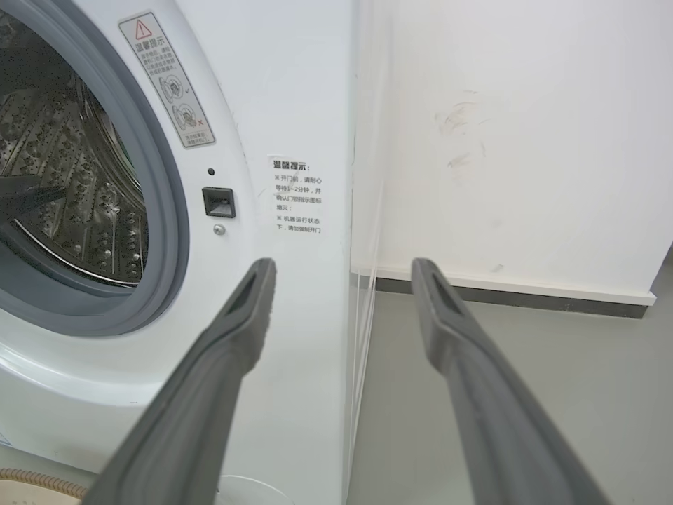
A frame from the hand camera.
Depth comparison of the spot at (431, 484) and the white wall @ (521, 139): the farther is the white wall @ (521, 139).
In this image, the depth of the spot at (562, 90) is roughly 661 millimeters.
From the look of it, the spot at (465, 85) is 697 millimeters from the camera.
